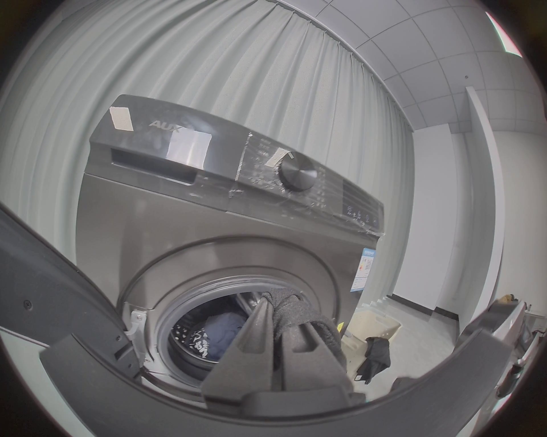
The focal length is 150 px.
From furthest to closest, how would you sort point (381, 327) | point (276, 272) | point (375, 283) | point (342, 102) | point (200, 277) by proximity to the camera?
point (375, 283) → point (342, 102) → point (381, 327) → point (276, 272) → point (200, 277)

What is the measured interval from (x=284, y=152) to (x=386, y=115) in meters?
2.109

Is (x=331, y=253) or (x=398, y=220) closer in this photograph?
(x=331, y=253)

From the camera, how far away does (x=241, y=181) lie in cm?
17.8

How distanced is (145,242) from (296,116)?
99.8 cm

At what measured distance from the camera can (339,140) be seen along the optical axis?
976 mm

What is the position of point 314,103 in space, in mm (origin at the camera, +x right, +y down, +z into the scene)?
(291, -808, 874)

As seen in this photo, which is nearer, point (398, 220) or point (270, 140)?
point (270, 140)

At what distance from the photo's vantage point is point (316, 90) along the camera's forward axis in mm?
873

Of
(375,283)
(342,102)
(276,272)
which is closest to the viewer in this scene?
(276,272)

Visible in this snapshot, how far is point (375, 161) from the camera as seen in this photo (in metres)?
1.185

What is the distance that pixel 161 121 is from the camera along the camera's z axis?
138 mm

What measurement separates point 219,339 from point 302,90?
138.9cm

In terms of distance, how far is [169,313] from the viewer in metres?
0.164

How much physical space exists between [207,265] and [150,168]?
5.78 inches

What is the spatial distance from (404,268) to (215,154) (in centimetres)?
270.6

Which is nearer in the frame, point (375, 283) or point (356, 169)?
point (356, 169)

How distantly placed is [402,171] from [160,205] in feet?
7.648

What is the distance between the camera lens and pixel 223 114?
63.9 cm

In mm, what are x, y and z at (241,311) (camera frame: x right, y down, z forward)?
(-127, 372, 516)

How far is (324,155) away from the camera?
918 millimetres

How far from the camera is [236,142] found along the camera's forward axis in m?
0.181

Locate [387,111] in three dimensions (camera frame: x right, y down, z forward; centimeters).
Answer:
(144.5, -135.2, 133.3)
